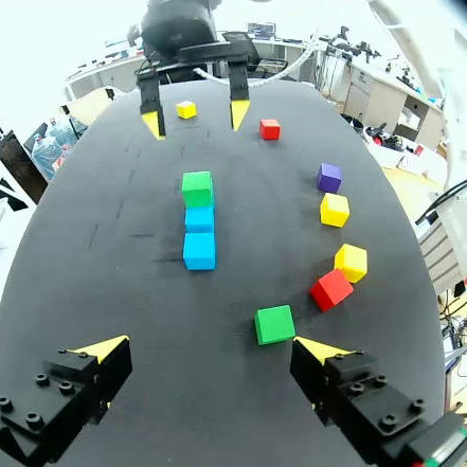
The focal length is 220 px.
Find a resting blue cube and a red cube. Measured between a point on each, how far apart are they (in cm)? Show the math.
Resting blue cube: at (198, 244), depth: about 23.0 cm
Red cube: at (333, 286), depth: about 19.4 cm
Difference across the image: about 13.9 cm
Depth difference = 23.0 - 19.4 = 3.6 cm
Distance = sqrt(difference across the image^2 + depth difference^2) = sqrt(13.9^2 + 3.6^2) = 14.4 cm
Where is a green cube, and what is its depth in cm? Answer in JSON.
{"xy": [274, 322], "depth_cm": 18.6}
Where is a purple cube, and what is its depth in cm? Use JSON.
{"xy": [328, 174], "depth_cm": 26.5}
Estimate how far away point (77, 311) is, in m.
0.234
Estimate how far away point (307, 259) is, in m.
0.242
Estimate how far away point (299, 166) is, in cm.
31.8
